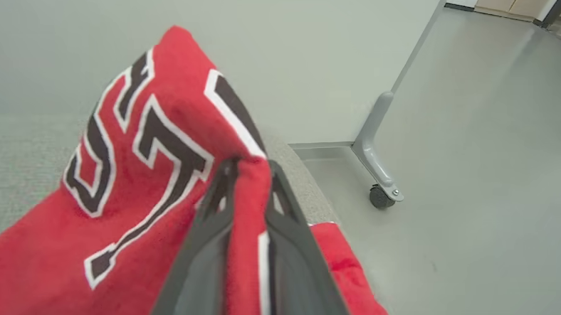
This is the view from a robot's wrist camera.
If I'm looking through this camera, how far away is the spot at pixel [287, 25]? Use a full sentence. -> The estimated depth of the spot at pixel [287, 25] from the camera is 65.5 cm.
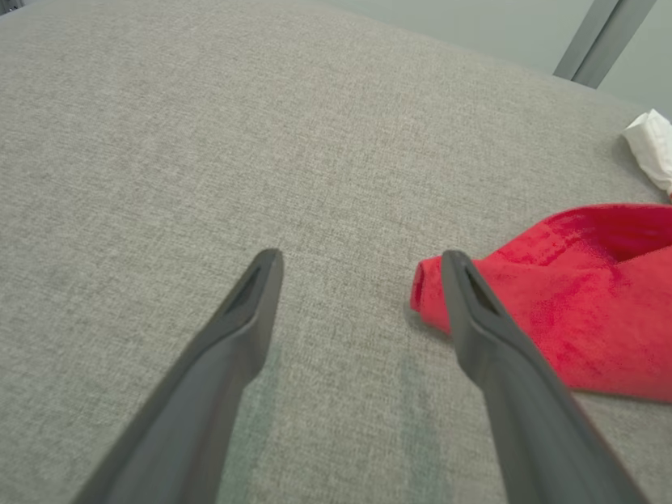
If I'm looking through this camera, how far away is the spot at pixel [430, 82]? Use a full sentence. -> The estimated depth of the spot at pixel [430, 82] from the camera is 26.3 cm.
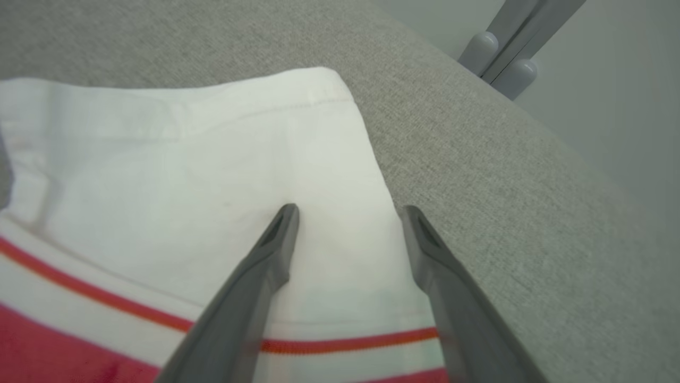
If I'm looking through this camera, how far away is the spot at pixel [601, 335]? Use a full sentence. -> The estimated depth of the spot at pixel [601, 335] from the camera is 13.1 cm.
